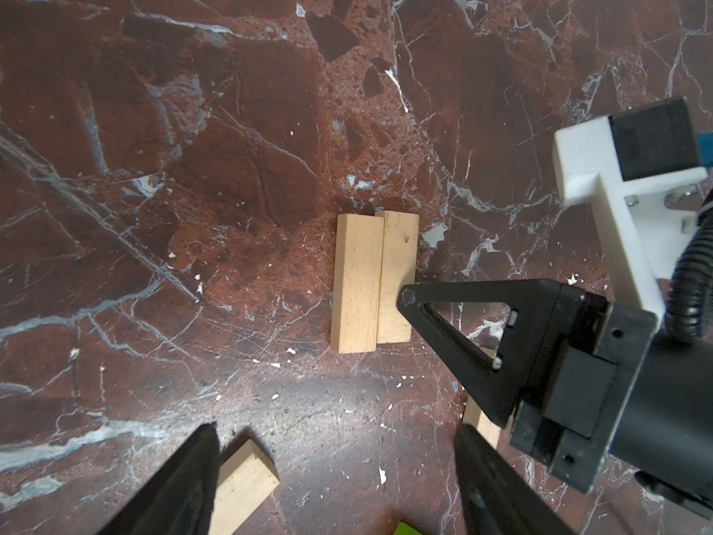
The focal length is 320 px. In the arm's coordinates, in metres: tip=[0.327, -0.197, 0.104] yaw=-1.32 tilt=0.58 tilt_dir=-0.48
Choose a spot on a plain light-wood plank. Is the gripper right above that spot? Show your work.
Plain light-wood plank: pixel (359, 236)
Where the gripper would land: (268, 352)
Error right in the picture ≈ 0.049 m
Error up in the picture ≈ 0.061 m
Picture right, in the arm's axes = (cos(yaw), sin(yaw)) = (cos(-1.32), sin(-1.32)) = (0.248, -0.969)
Picture up, in the arm's axes = (-sin(yaw), cos(yaw)) = (0.969, 0.248)
Move = error right × picture right + error up × picture up = 0.049 × (0.248, -0.969) + 0.061 × (0.969, 0.248) = (0.071, -0.032) m
New position = tip + move = (0.327, -0.197) + (0.071, -0.032) = (0.398, -0.229) m
Length of the move = √(0.071² + (-0.032)²) = 0.078 m
Lined up (within 0.02 m)? 0.078 ≥ 0.02, so no
